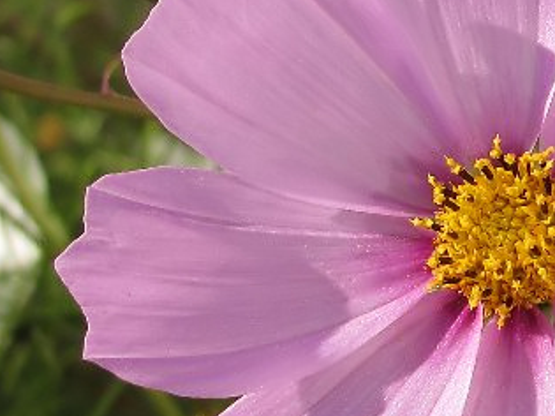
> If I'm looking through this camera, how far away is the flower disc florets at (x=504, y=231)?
About 0.255 meters.
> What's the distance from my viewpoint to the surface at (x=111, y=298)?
About 0.233 meters.
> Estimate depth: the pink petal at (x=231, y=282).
About 0.241 meters.
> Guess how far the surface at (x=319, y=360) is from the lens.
About 0.244 meters.
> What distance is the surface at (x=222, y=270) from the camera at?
About 0.240 meters.
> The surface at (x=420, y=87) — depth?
About 0.254 meters.
